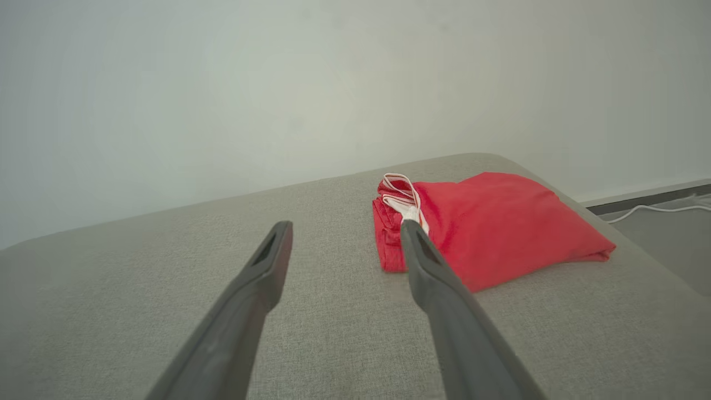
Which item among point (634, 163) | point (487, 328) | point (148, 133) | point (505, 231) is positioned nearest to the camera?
point (487, 328)

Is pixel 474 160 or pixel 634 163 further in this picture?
pixel 634 163

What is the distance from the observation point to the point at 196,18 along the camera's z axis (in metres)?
0.466

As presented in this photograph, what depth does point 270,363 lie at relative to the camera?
0.690ft

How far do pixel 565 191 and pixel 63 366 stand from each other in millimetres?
960

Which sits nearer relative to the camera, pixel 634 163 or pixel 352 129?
pixel 352 129

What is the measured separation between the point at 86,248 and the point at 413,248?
0.525 m

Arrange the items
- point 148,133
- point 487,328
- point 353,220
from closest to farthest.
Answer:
point 487,328, point 353,220, point 148,133

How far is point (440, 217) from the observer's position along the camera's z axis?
0.278 m

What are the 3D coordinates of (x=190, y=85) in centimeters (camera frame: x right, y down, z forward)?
(-31.4, -21.6, 51.8)

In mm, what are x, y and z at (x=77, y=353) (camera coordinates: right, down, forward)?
(-257, 145, 237)

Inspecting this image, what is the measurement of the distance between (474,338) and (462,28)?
0.589 metres

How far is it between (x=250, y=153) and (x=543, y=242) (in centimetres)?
54.4

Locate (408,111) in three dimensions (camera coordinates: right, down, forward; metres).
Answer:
(0.114, -0.182, 0.571)

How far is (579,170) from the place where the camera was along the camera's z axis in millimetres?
671

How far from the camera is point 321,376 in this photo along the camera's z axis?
19.9 cm

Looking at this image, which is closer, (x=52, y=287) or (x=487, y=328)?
(x=487, y=328)

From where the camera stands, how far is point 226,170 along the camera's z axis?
60.7 cm

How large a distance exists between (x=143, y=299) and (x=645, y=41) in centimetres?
97.3

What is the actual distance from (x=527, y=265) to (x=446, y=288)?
212mm

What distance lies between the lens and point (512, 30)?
0.509 m

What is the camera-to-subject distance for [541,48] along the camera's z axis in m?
0.528

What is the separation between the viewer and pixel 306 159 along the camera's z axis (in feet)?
1.991
